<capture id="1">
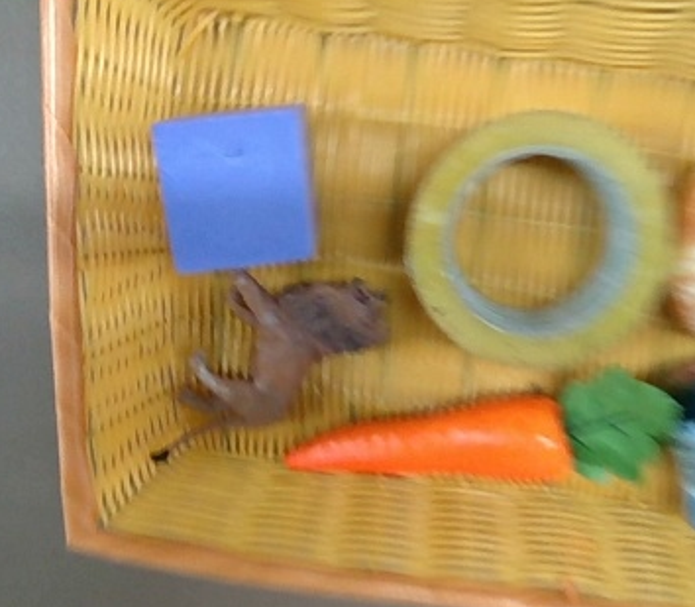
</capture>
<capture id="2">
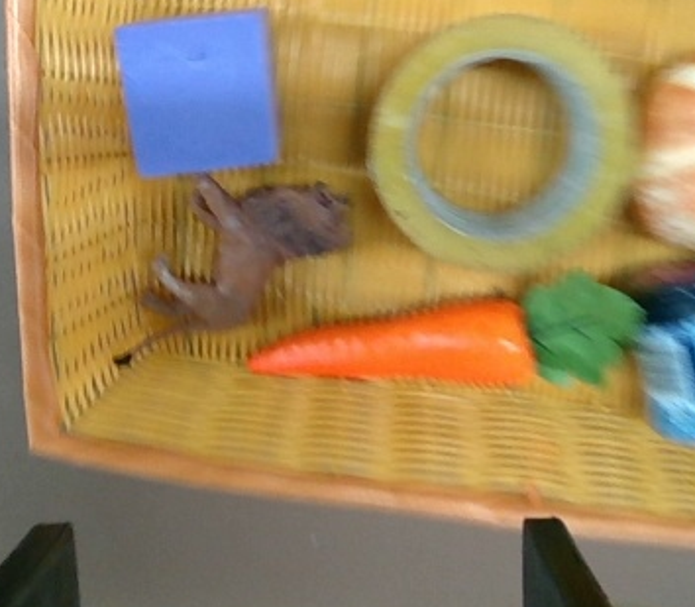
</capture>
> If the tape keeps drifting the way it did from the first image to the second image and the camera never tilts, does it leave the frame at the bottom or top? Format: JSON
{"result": "top"}
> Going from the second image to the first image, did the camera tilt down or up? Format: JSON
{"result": "up"}
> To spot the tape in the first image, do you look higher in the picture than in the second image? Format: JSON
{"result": "no"}
